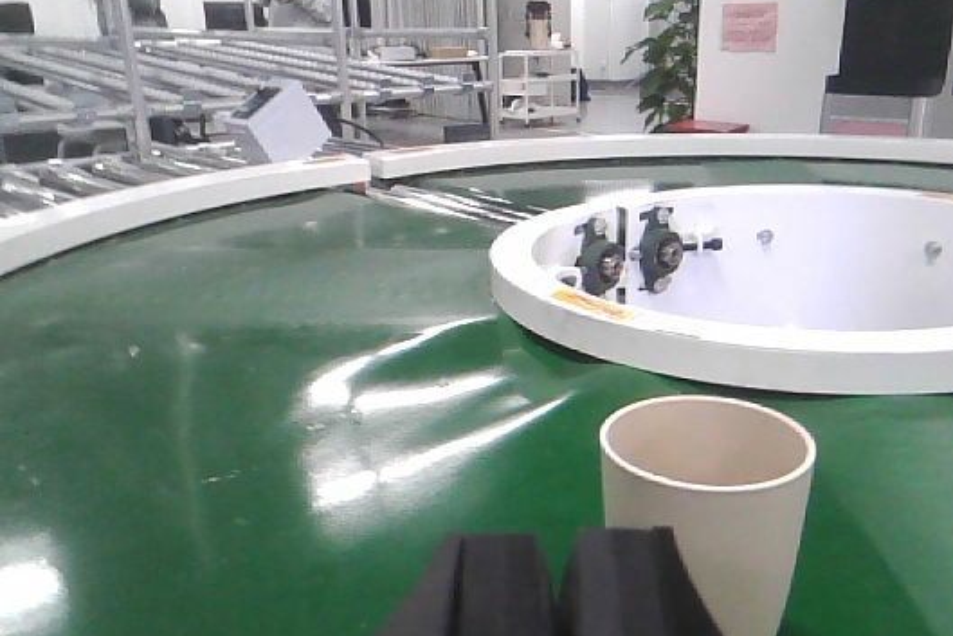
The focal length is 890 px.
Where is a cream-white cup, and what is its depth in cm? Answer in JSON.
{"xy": [714, 469], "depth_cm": 36.2}
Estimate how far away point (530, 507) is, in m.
0.475
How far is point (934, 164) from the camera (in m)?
1.549
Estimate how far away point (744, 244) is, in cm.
113.6
